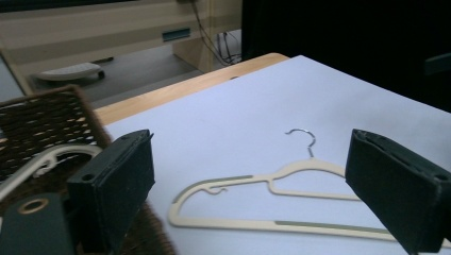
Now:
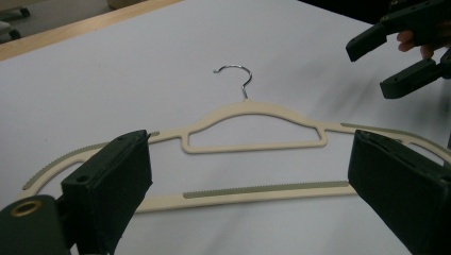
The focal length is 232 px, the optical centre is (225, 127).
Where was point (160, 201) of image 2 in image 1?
[257, 223]
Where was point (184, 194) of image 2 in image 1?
[275, 222]
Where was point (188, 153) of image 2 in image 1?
[274, 193]
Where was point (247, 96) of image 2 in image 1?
[312, 155]
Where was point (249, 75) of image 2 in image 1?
[313, 138]
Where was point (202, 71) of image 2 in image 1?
[277, 132]
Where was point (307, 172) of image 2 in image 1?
[363, 219]
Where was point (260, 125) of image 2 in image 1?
[324, 179]
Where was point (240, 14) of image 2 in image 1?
[302, 86]
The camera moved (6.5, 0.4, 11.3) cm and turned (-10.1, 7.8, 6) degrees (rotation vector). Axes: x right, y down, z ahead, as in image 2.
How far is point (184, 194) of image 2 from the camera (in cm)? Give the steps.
Same point in image 1: (275, 222)
Lens distortion: small
With the camera's turn undone = (275, 222) rotated by (10.1, -7.8, -6) degrees = (248, 172)
Shift in x = 248 − 184 = 64 px
Pixels from centre = 248 − 225 = 23 px
Depth = (focal length × move right − pixels from centre × move ahead) / shift = (232 × 6.5 − 23 × 11.3) / 64 = (1508 − 259.9) / 64 = 1248.1 / 64 = 19.5 cm
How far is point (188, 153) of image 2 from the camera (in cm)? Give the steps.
Same point in image 1: (274, 193)
Lens distortion: small
With the camera's turn undone = (274, 193) rotated by (10.1, -7.8, -6) degrees = (245, 146)
Shift in x = 245 − 188 = 57 px
Pixels from centre = 245 − 225 = 20 px
Depth = (focal length × move right − pixels from centre × move ahead) / shift = (232 × 6.5 − 20 × 11.3) / 57 = (1508 − 226) / 57 = 1282 / 57 = 22.5 cm
